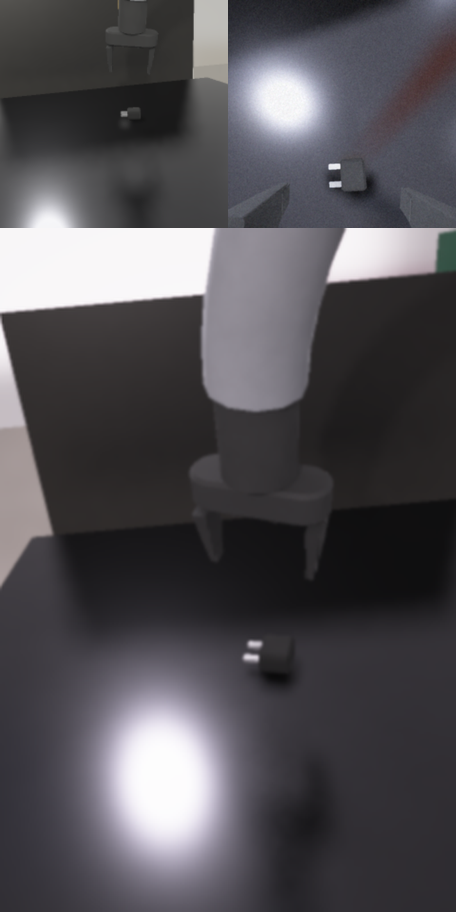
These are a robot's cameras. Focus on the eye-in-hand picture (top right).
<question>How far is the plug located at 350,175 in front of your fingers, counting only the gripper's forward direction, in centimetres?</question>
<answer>8.9 cm</answer>
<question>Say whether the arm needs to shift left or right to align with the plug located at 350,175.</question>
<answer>right</answer>
